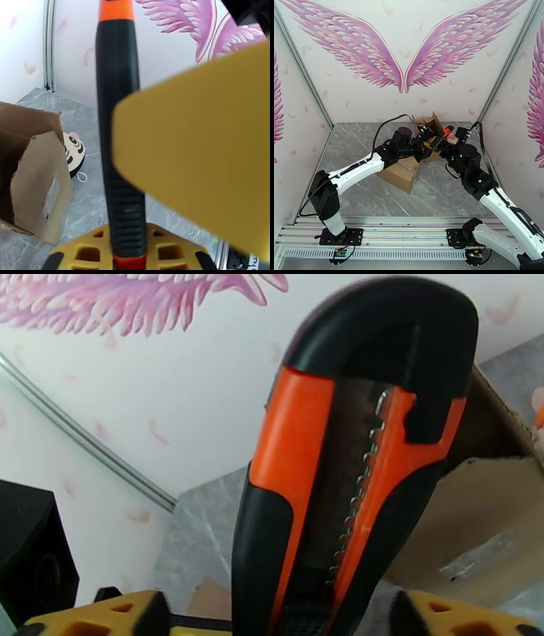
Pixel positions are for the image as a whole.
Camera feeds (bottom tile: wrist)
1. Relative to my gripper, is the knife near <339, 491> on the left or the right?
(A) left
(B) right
(B) right
